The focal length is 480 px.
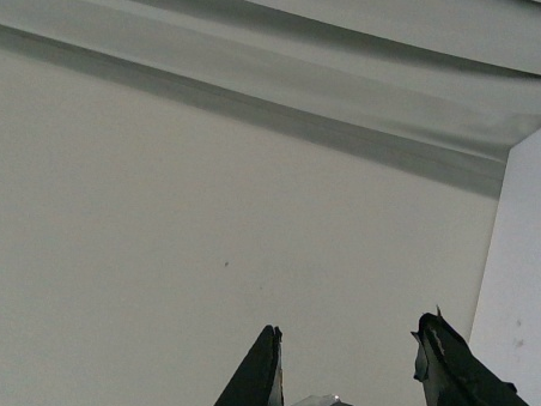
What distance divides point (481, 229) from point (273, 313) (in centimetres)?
39.2

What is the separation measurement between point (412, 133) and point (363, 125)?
0.086 meters

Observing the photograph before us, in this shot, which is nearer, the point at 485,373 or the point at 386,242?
the point at 485,373

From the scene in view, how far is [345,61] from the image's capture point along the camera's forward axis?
0.622 metres

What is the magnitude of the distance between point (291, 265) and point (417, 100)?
0.331m

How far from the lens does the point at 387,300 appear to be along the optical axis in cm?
79.1

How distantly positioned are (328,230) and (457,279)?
0.784 ft

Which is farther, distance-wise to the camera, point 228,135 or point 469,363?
point 228,135

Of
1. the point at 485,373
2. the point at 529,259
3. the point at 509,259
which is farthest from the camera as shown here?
the point at 509,259

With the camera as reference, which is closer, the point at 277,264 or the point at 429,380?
the point at 429,380

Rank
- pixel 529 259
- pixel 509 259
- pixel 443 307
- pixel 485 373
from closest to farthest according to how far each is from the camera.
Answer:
pixel 485 373 < pixel 529 259 < pixel 509 259 < pixel 443 307

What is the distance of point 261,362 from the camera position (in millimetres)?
82

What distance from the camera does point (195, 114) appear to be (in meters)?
0.847

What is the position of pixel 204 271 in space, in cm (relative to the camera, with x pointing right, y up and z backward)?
(-11.0, -11.5, -79.9)

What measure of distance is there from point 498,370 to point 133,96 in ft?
2.414

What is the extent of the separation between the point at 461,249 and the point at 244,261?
375 millimetres

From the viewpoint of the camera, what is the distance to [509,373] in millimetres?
627

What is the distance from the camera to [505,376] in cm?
63.2

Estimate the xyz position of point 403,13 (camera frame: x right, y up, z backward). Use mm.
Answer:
(142, 201, -509)

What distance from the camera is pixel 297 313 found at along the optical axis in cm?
78.6

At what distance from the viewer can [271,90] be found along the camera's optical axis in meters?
0.806

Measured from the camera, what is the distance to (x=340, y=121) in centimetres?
85.0

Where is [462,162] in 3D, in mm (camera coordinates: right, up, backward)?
(343, 73, -839)
